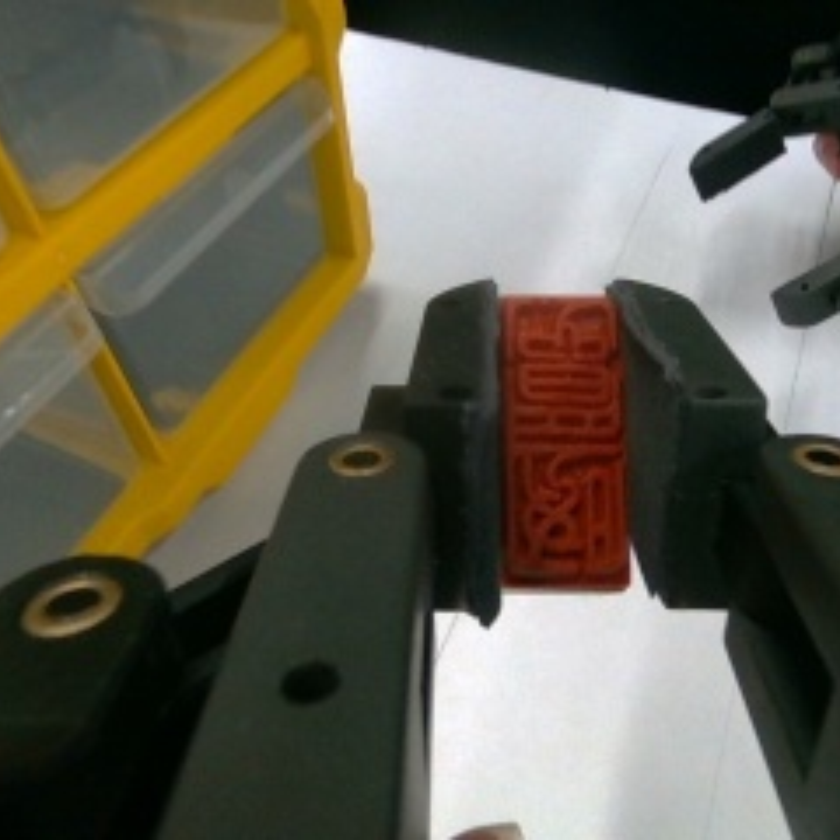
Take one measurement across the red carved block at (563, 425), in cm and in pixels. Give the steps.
True size ≈ 4.1 cm
Edges: (561, 298), (567, 585)
Size in pixels = √((567 − 561)² + (585 − 298)²) = 287 px
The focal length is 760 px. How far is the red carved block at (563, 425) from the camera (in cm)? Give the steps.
Distance = focal length × true size / size in pixels = 760 × 4.1 / 287 = 10.9 cm
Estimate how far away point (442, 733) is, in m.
0.232
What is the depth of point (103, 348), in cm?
21.7
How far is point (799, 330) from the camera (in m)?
0.348
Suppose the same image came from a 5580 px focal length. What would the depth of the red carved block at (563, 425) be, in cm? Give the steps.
Distance = focal length × true size / size in pixels = 5580 × 4.1 / 287 = 79.7 cm
